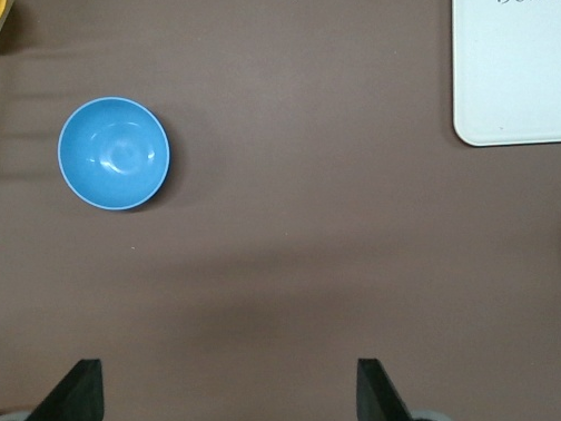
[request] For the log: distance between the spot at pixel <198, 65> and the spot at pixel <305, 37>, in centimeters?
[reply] 14.0 cm.
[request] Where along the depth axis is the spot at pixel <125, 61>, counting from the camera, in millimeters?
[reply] 538 mm.
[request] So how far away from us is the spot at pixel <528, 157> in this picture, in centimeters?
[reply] 57.6 cm.
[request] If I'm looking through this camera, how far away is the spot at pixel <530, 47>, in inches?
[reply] 22.1 in.
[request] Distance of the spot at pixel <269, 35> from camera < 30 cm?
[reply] No.
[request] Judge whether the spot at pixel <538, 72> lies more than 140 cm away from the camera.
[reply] No.
